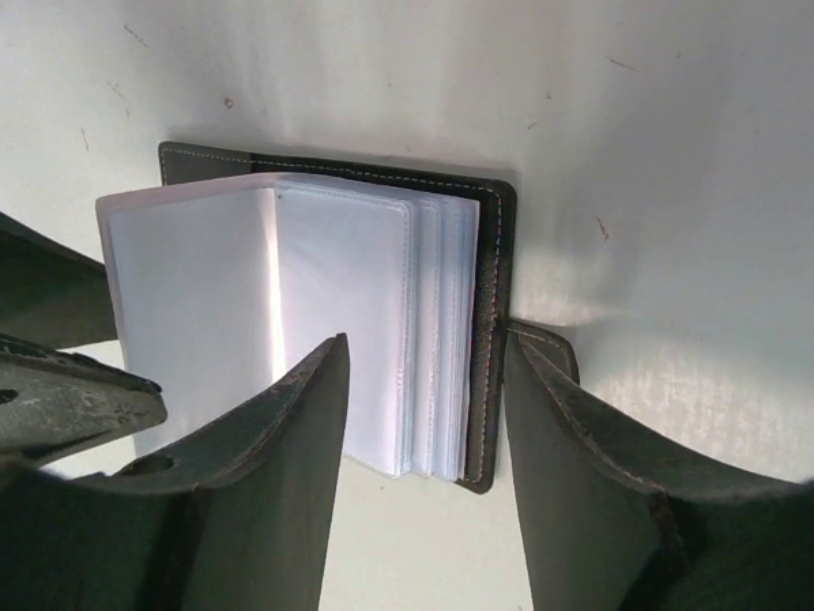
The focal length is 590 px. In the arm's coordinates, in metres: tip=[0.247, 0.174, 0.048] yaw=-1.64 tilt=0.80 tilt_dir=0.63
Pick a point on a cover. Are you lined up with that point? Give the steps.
Cover: pixel (494, 312)
Going straight down, the gripper lands at: (489, 311)
Error right in the image ~ 0.002 m
Error up in the image ~ 0.000 m
Image right, in the arm's axes = (cos(yaw), sin(yaw)) = (cos(-1.64), sin(-1.64)) = (-0.069, -0.998)
Image up, in the arm's axes = (-sin(yaw), cos(yaw)) = (0.998, -0.069)
Move = error right * image right + error up * image up = 0.002 * (-0.069, -0.998) + 0.000 * (0.998, -0.069) = (0.000, -0.002) m
Target = tip + move = (0.247, 0.174) + (0.000, -0.002) = (0.247, 0.172) m
Distance to move = sqrt(0.000**2 + (-0.002)**2) = 0.002 m
Lined up (within 0.02 m)? 0.002 < 0.02, so yes
